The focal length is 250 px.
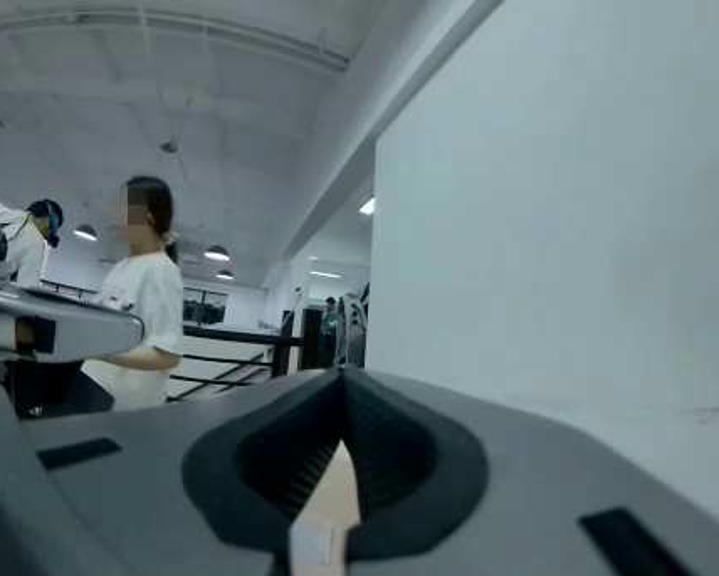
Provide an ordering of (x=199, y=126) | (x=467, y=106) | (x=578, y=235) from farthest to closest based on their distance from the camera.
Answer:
(x=199, y=126) → (x=467, y=106) → (x=578, y=235)

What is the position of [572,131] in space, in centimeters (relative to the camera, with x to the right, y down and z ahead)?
(42.6, -28.4, 35.2)

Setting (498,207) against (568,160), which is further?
(498,207)

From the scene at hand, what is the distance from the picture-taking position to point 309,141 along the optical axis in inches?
110.14

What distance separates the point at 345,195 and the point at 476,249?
1482 mm

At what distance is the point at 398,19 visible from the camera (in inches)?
37.45

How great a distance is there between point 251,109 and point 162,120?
1398mm

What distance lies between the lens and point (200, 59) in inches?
65.33

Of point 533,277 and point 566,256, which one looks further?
point 533,277

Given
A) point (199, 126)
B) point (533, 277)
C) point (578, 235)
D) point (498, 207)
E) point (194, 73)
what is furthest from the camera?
point (199, 126)

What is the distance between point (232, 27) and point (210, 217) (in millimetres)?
4672

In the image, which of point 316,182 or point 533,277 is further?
point 316,182

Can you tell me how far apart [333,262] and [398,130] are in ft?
12.759

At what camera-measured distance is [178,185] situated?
399.1 centimetres

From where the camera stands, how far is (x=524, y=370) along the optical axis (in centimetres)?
44.9

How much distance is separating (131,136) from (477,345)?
16.096 ft

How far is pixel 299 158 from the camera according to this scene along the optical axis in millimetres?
3276

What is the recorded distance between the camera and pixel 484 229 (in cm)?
56.7

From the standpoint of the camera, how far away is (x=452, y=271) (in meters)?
0.660

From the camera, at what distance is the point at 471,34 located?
558 mm

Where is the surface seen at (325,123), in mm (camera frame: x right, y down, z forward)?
(-346, -1664, 2206)

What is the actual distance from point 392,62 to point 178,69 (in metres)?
2.567

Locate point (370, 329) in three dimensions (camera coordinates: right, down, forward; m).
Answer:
(0.044, 0.170, 1.028)
